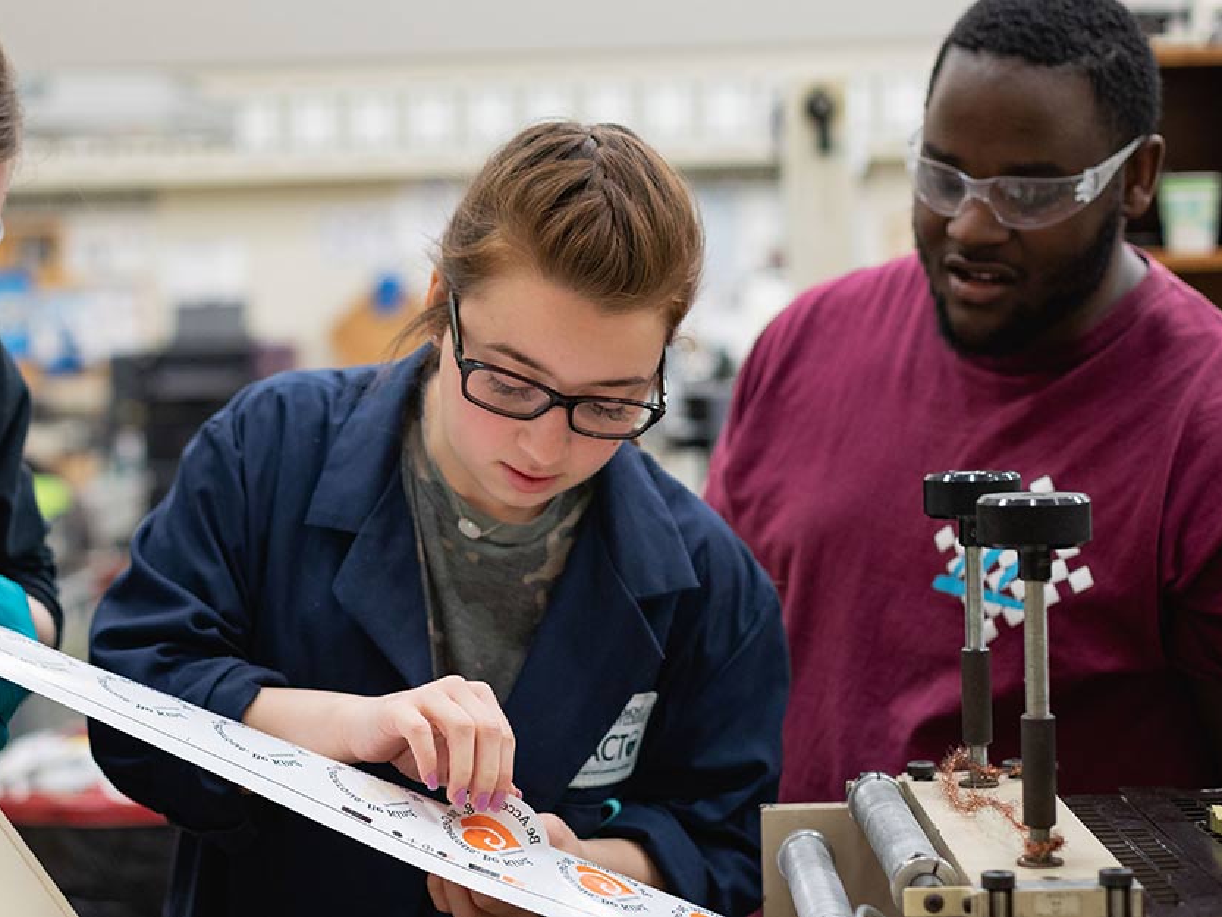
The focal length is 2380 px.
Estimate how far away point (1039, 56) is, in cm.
187.7
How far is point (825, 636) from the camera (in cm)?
201.8
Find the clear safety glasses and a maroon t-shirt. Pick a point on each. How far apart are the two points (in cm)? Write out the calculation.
Clear safety glasses: at (1011, 188), depth ≈ 188.6 cm
Maroon t-shirt: at (1103, 599), depth ≈ 184.1 cm
Difference in the image plane ≈ 32.7 cm
Depth difference = 188.6 − 184.1 = 4.5 cm
Straight-line distance = √(difference in the image plane² + depth difference²) = √(32.7² + 4.5²) = 33.0 cm
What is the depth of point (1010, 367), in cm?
199.1
